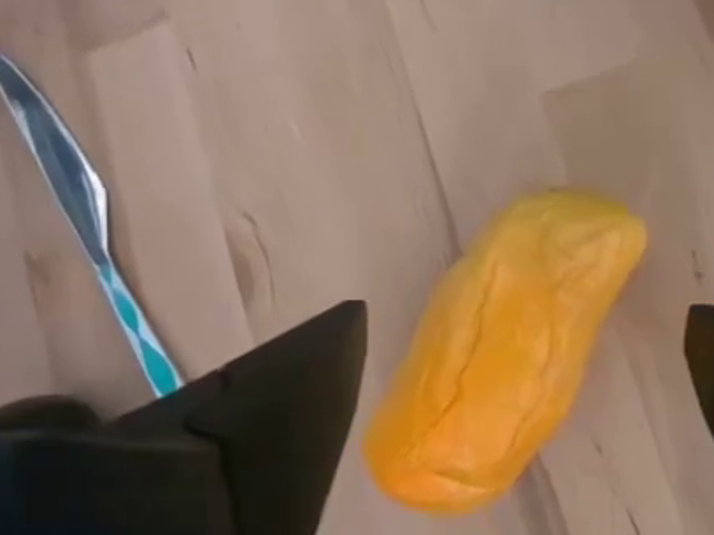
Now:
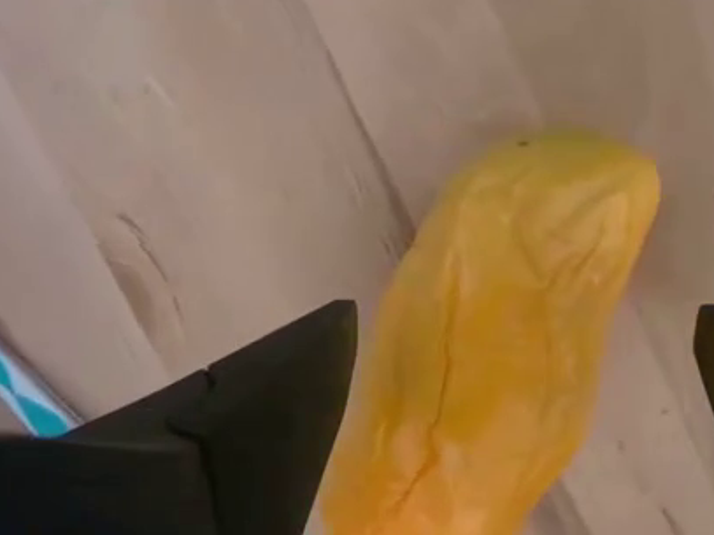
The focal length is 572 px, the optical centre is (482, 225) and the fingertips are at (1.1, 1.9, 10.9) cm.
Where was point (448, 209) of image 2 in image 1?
[493, 224]
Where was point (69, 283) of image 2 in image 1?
[196, 258]
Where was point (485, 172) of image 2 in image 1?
[522, 204]
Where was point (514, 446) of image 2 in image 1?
[518, 401]
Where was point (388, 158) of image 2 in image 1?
[450, 195]
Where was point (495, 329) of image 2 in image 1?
[515, 310]
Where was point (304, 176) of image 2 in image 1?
[386, 200]
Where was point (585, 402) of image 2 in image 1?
[572, 378]
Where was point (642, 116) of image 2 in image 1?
[641, 190]
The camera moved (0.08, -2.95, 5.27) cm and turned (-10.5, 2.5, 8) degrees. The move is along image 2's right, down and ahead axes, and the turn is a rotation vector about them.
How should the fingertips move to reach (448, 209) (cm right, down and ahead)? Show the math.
Same point in image 1: (493, 224)
Lens distortion: small
With the camera's turn undone = (493, 224) rotated by (10.5, -2.5, -8) degrees = (460, 118)
Disparity in y = 118 - 209 = -91 px
Pixels from centre = 118 - 225 = -107 px
Depth = (focal length × move down - pixels from centre × move ahead) / disparity = (572 × (-2.95) - (-107) × 5.27) / (-91) = (-1687.4 - (-563.89)) / (-91) = -1123.51 / (-91) = 12.3 cm
Right of the camera = (x - centre x) × depth / focal length = (448 - 482) × 12.3 / 572 = -0.7 cm
Down from the camera = (y - centre y) × depth / focal length = (209 - 225) × 12.3 / 572 = -0.3 cm
Offset = (right, down, depth) - fingertips = (-0.7, -0.3, 12.3) - (1.1, 1.9, 10.9) = (-1.8, -2.2, 1.4) cm
Between the fingers? no
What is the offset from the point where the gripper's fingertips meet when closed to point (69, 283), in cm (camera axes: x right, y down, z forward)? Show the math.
Same point in image 1: (196, 258)
Lens distortion: small
With the camera's turn undone = (196, 258) rotated by (10.5, -2.5, -8) degrees = (164, 195)
Disparity in x = 164 - 69 = 95 px
Pixels from centre = 164 - 482 = -318 px
Depth = (focal length × move right - pixels from centre × move ahead) / disparity = (572 × 0.08 - (-318) × 5.27) / 95 = (45.76 - (-1675.86)) / 95 = 1721.62 / 95 = 18.1 cm
Right of the camera ≈ -13.2 cm
Down from the camera ≈ 1.9 cm
Offset = (right, down, depth) - fingertips = (-13.2, 1.9, 18.1) - (1.1, 1.9, 10.9) = (-14.3, 0.0, 7.2) cm
Between the fingers? no
